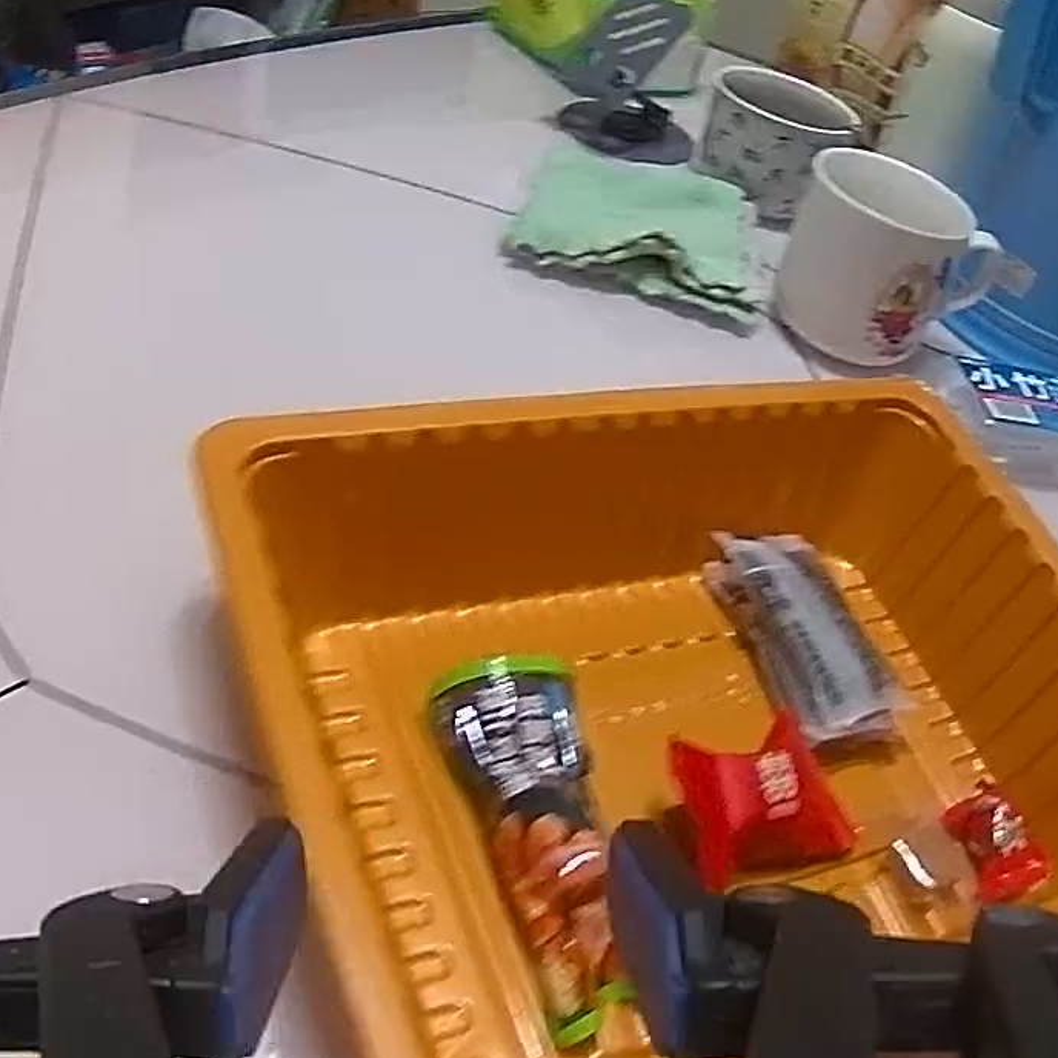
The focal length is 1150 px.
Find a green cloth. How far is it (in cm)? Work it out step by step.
Pixel: (665, 232)
Edges: (531, 193), (746, 256)
Apparent size = √((746 - 531)² + (256 - 193)²) = 224 px
Physical size ≈ 11.3 cm
Distance from the camera = focal length × physical size / apparent size = 1150 × 11.3 / 224 = 58.0 cm
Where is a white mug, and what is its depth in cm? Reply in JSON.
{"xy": [888, 254], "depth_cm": 48.1}
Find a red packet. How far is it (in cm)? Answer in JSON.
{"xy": [768, 809], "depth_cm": 30.8}
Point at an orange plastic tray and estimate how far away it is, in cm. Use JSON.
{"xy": [383, 545], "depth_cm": 35.6}
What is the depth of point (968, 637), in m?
0.38
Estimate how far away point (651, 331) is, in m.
0.53
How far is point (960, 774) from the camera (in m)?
0.37
